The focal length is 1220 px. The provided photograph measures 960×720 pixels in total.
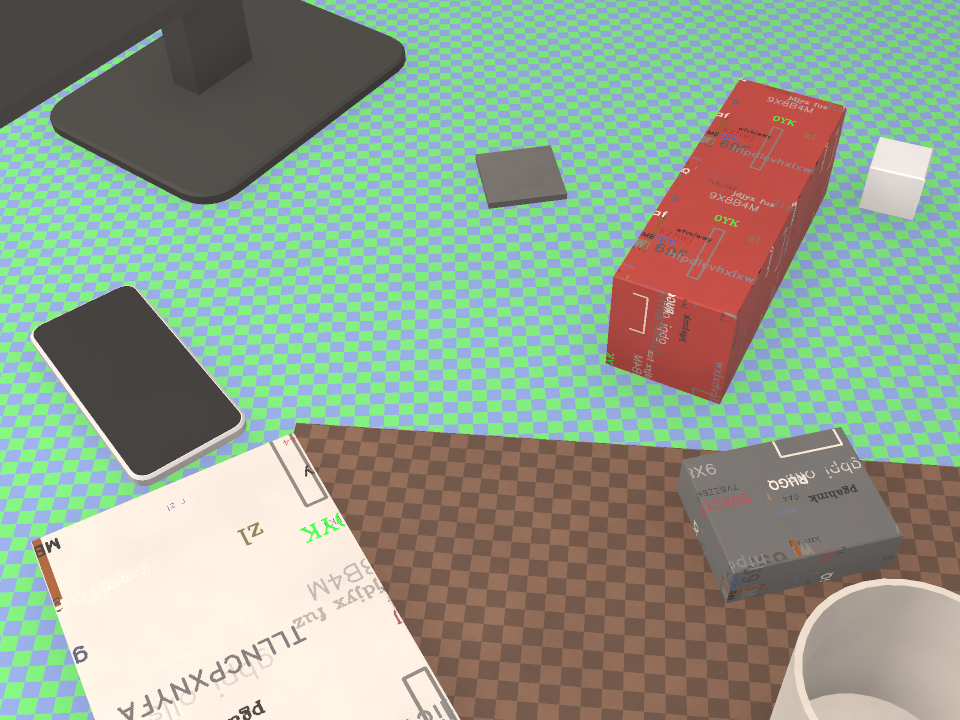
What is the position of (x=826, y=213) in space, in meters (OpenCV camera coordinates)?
(0.222, -0.094, 0.780)

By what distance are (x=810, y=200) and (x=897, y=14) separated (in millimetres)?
292

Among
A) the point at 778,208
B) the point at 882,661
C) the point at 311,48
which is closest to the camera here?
the point at 882,661

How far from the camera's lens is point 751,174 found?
2.291 feet

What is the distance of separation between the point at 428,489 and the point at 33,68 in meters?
0.349

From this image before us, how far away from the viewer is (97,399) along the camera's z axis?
0.672 meters

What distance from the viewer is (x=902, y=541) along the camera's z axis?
23.95 inches

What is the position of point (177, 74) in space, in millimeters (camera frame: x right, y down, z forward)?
(-214, -202, 862)

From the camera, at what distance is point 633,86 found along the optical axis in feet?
2.878

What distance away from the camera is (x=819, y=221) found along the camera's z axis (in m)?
0.775

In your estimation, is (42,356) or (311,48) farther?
(311,48)

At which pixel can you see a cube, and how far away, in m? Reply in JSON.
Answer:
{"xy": [896, 178], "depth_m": 0.756}

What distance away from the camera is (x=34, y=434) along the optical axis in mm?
666

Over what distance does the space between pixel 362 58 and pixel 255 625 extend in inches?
18.60

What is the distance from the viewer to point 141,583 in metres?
0.583

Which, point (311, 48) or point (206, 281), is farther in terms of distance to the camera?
point (311, 48)

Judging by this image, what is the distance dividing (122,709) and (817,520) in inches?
13.10

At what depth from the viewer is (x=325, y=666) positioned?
55.1 centimetres
